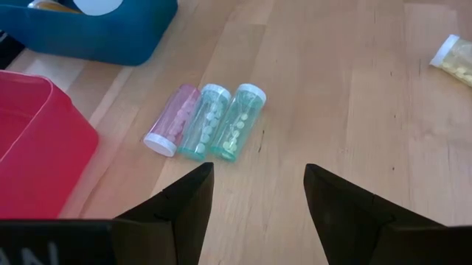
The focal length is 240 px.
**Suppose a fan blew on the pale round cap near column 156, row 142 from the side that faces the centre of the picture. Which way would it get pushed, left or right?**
left

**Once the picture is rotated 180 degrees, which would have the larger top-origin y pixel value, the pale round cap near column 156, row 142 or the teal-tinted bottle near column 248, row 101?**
the teal-tinted bottle

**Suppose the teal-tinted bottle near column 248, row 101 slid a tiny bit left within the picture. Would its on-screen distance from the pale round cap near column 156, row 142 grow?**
no

